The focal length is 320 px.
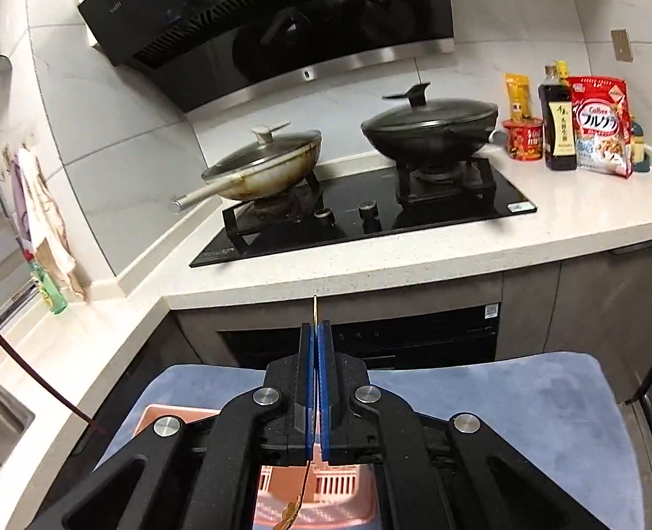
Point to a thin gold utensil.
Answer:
(287, 519)

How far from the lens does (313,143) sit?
0.698 metres

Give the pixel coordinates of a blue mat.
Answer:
[517, 401]

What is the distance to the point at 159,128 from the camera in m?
0.830

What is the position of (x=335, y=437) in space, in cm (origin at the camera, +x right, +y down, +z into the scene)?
(0.3, 4.1, 6.8)

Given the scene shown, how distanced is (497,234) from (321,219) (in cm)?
34.2

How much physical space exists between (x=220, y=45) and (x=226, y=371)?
819 millimetres

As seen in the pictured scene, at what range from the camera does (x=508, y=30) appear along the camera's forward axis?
65.3cm

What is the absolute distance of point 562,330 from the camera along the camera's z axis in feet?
1.702

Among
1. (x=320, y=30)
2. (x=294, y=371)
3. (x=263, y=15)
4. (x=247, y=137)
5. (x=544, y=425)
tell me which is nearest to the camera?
(x=294, y=371)

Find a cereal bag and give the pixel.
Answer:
[601, 126]

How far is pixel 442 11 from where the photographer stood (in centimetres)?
58.7

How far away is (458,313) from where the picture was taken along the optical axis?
0.539m

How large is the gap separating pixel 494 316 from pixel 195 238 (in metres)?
0.798

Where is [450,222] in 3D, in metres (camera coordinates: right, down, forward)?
(0.227, -0.077, 0.546)

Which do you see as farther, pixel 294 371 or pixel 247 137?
pixel 247 137

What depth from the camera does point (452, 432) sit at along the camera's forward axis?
0.062m

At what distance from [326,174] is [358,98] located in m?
0.270

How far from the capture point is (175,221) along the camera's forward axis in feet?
2.900

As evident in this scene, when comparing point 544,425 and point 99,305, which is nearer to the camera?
point 544,425
